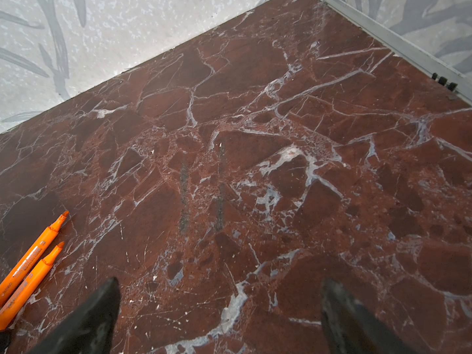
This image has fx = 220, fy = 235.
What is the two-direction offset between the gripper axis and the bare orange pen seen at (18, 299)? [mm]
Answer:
Left by 224 mm; down by 159 mm
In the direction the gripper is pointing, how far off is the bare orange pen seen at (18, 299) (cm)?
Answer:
Roughly 10.0 cm
